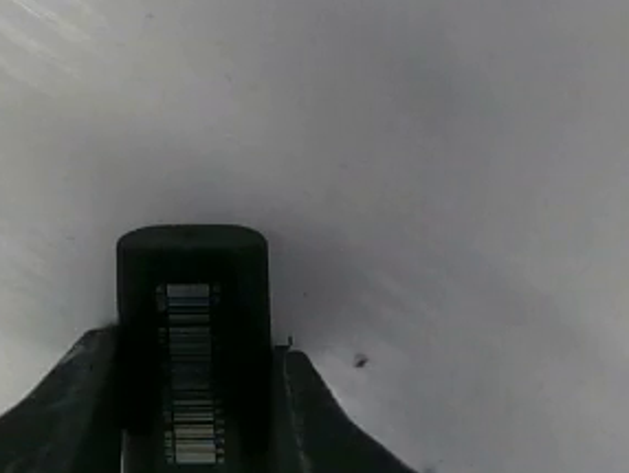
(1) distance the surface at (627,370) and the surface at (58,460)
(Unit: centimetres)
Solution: 10.6 cm
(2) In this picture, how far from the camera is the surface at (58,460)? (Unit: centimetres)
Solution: 9.0 cm
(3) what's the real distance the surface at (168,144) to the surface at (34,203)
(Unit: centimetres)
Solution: 2.4 cm
